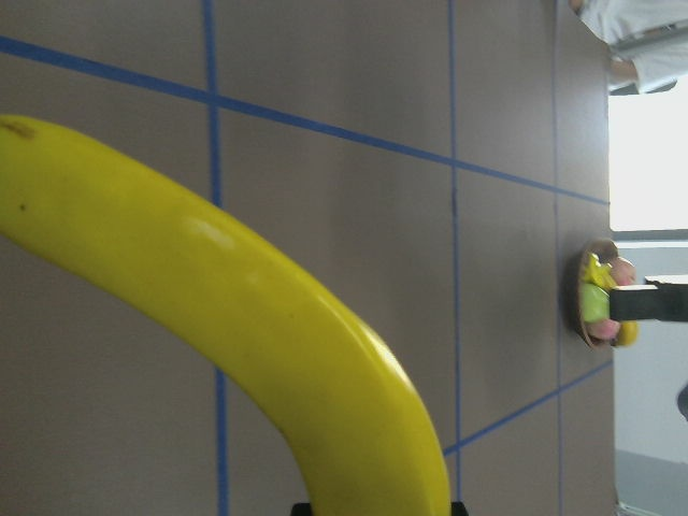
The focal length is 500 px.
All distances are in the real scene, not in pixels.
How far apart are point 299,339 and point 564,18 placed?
119.8 centimetres

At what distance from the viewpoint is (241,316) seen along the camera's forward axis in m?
0.119

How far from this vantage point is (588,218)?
3.826 feet

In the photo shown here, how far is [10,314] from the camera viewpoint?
317mm

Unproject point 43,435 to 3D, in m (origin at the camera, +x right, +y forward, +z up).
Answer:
(-0.200, 0.331, -0.117)

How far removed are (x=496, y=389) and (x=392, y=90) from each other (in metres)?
0.519

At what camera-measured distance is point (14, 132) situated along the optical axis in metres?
0.126

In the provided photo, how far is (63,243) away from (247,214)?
1.104 feet

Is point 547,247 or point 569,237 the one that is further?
point 569,237

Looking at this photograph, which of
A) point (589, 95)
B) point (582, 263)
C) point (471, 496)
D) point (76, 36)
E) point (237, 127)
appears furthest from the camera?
point (589, 95)

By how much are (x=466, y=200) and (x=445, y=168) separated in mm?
73

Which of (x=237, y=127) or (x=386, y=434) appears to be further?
(x=237, y=127)

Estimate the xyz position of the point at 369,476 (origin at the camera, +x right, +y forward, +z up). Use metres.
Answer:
(0.006, 0.120, -0.052)

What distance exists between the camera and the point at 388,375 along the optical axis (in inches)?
4.93

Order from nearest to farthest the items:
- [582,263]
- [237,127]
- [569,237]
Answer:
[237,127]
[582,263]
[569,237]

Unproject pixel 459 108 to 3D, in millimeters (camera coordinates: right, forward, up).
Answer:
(173, 746, 228)

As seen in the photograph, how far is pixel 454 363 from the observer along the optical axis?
0.739m

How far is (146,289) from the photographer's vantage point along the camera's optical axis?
0.120 m

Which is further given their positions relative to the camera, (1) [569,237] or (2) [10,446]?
(1) [569,237]

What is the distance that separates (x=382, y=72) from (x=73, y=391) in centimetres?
47.4

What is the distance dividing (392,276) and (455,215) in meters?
0.178

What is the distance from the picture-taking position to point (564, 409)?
105.7 cm

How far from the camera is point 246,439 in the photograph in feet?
1.498
